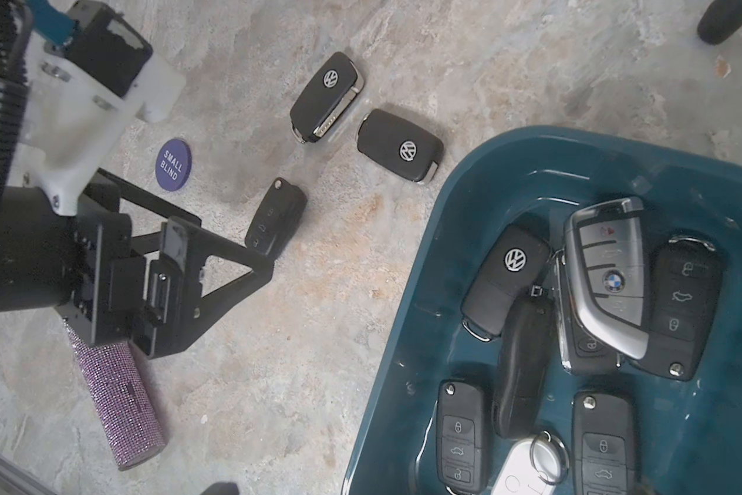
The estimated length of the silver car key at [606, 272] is 7.2 cm.
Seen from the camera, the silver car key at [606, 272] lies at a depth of 20.4 cm.
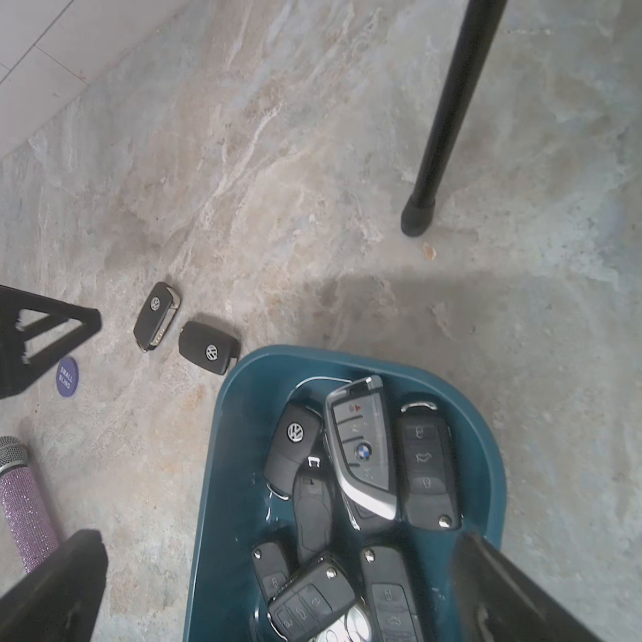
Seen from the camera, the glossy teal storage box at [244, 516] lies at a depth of 27.6 cm.
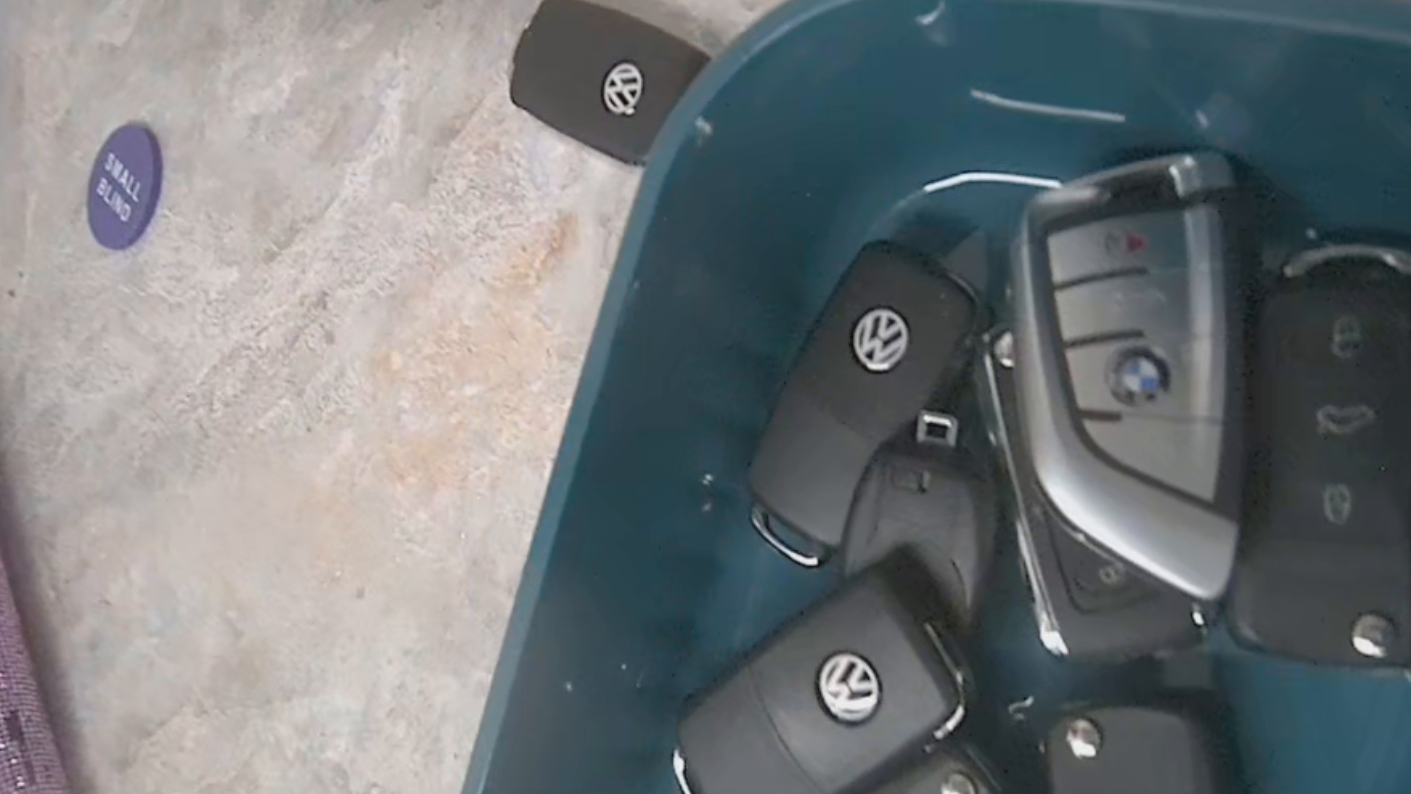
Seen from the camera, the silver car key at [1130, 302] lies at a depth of 19.9 cm.
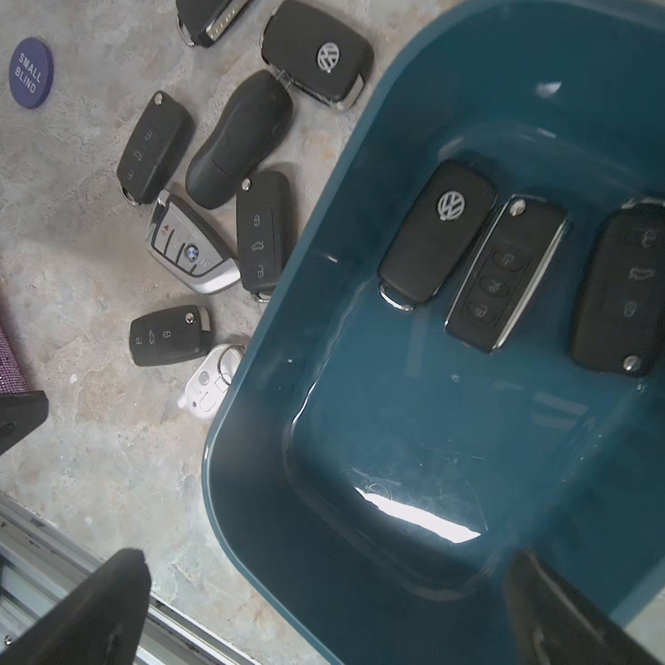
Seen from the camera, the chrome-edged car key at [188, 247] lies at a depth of 24.9 cm.
